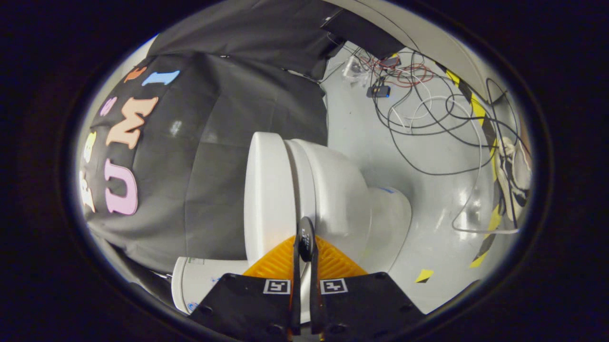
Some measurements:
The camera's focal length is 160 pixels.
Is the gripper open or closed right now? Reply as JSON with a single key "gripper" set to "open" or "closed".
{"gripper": "closed"}
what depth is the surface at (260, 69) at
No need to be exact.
Roughly 733mm from the viewpoint.
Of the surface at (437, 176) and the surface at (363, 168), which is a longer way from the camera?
The surface at (363, 168) is further away.
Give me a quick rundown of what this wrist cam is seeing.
Fisheye view of a white toilet-like fixture on a grey floor, right in front of a gripper with orange fingers. Black fabric with colourful letters on it hangs behind and to the left. There's a tangle of cables and some yellow-black striped tape on the right.
